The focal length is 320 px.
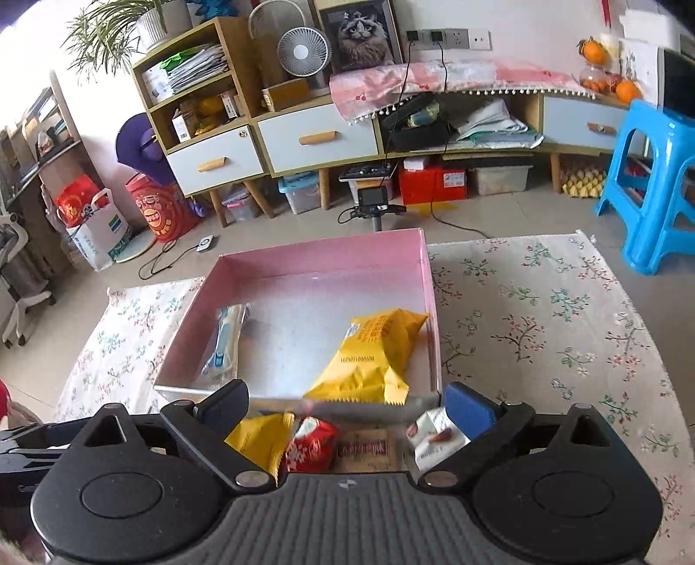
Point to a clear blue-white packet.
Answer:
(223, 343)

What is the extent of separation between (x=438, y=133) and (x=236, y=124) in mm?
646

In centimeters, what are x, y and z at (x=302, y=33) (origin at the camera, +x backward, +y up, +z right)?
(-74.2, 87.0, -14.8)

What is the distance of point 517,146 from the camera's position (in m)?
0.81

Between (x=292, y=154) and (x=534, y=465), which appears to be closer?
(x=534, y=465)

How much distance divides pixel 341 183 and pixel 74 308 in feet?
4.73

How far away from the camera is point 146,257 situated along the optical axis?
1289 mm

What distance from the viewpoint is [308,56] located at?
2.644 feet

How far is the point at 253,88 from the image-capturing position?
2.823 ft

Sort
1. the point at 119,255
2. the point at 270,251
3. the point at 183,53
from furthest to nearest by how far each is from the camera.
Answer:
1. the point at 119,255
2. the point at 183,53
3. the point at 270,251

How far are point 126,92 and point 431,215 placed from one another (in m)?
1.45

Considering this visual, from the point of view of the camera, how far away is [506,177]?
0.96 m

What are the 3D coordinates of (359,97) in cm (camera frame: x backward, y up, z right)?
(-80.5, 61.7, 3.0)

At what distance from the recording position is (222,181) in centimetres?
104.4

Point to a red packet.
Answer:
(311, 445)

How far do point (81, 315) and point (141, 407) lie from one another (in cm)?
133.6

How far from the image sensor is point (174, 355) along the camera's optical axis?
28.8cm

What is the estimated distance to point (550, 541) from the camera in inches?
1.31

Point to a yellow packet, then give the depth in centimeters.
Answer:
(369, 356), 21.2 centimeters

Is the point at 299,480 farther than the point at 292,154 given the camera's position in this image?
No
